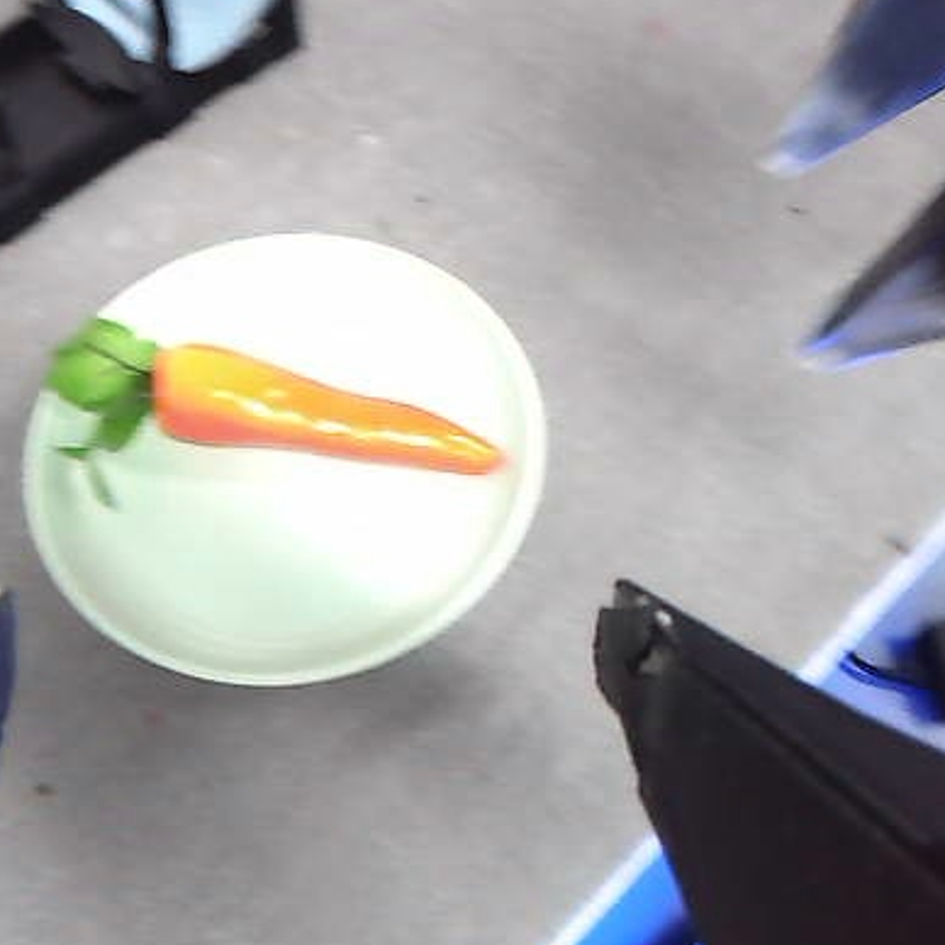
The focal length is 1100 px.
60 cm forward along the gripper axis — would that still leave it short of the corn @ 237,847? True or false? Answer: I can't spot any corn.
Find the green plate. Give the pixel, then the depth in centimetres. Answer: 283,568, 42.9 cm
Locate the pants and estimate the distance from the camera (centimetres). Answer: I'd need a view that shows the pants, and this one doesn't.
